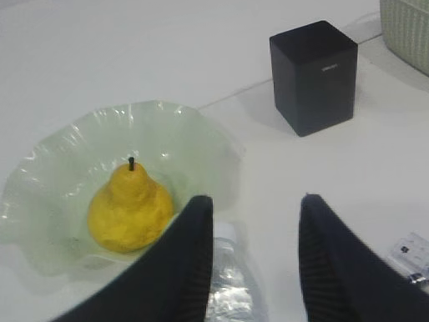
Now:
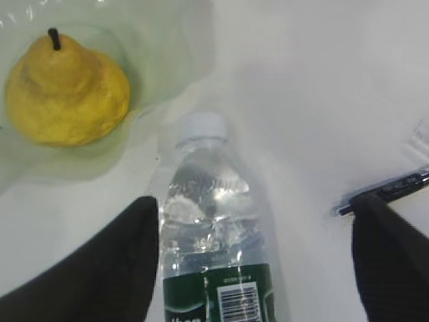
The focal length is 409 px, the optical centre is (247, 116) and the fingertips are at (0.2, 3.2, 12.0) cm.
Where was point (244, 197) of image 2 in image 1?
[246, 294]
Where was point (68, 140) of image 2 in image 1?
[122, 240]
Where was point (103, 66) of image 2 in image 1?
[156, 188]
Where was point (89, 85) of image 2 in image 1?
[146, 198]
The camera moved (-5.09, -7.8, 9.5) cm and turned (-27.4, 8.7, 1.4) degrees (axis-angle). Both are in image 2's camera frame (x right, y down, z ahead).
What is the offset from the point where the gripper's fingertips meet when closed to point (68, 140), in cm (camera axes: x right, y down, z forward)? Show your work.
In image 1: (122, 240)
Lens distortion: small
Corrected for the turn = (122, 240) rotated by (27.4, -8.7, -1.4) degrees = (55, 45)
Shift in y = 45 - 140 = -95 px
Pixels from centre = 45 - 116 = -71 px
Depth = (focal length * move down - pixels from centre * move ahead) / shift = (409 * (-7.8) - (-71) * 9.5) / (-95) = (-3190.2 - (-674.5)) / (-95) = -2515.7 / (-95) = 26.5 cm
Right of the camera = (x - centre x) * depth / focal length = (68 - 247) * 26.5 / 409 = -11.6 cm
Down from the camera = (y - centre y) * depth / focal length = (140 - 116) * 26.5 / 409 = 1.6 cm
Offset = (right, down, depth) - fingertips = (-11.6, 1.6, 26.5) - (0.2, 3.2, 12.0) = (-11.8, -1.6, 14.5) cm
Would the fingertips close on that exact spot? no
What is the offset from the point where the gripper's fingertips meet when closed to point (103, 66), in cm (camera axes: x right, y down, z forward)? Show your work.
In image 1: (156, 188)
Lens distortion: small
Corrected for the turn = (156, 188) rotated by (27.4, -8.7, -1.4) degrees = (82, -11)
Shift in y = -11 - 66 = -77 px
Pixels from centre = -11 - 116 = -127 px
Depth = (focal length * move down - pixels from centre * move ahead) / shift = (409 * (-7.8) - (-127) * 9.5) / (-77) = (-3190.2 - (-1206.5)) / (-77) = -1983.7 / (-77) = 25.8 cm
Right of the camera = (x - centre x) * depth / focal length = (103 - 247) * 25.8 / 409 = -9.1 cm
Down from the camera = (y - centre y) * depth / focal length = (66 - 116) * 25.8 / 409 = -3.2 cm
Offset = (right, down, depth) - fingertips = (-9.1, -3.2, 25.8) - (0.2, 3.2, 12.0) = (-9.3, -6.4, 13.8) cm
Would the fingertips close on that exact spot? no
